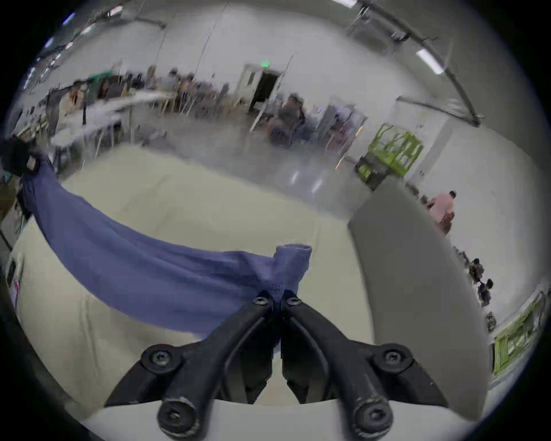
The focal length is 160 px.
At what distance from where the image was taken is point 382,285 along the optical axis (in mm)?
646

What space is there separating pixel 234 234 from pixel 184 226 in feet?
0.722

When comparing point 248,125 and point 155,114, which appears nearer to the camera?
point 155,114

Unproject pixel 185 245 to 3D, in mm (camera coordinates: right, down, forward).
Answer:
(-347, 95, 566)

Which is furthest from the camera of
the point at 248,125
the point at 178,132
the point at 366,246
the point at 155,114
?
the point at 248,125

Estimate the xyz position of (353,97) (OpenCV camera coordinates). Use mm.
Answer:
(3003, -4768, 4656)

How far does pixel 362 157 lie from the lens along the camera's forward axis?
501.0cm

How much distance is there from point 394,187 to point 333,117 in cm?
621.2

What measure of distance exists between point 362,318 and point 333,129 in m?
6.821

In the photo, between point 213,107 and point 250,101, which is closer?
point 213,107

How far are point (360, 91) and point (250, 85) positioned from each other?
430.5 centimetres

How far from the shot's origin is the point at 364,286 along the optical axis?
0.750 meters

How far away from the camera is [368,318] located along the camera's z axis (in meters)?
0.612

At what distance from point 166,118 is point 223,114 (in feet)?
6.546

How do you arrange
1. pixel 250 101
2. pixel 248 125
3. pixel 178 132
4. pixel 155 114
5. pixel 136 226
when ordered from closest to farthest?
pixel 136 226 → pixel 178 132 → pixel 155 114 → pixel 248 125 → pixel 250 101

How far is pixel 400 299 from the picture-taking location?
51.3cm

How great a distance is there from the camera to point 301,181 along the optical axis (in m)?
2.713

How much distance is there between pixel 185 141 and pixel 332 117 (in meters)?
5.568

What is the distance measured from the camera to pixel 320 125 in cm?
560.9

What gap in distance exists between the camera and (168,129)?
2.445m

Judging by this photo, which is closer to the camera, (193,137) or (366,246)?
(366,246)

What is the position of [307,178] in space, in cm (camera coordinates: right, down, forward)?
(60.4, -79.2, 294.8)

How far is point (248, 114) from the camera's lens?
543.0 cm
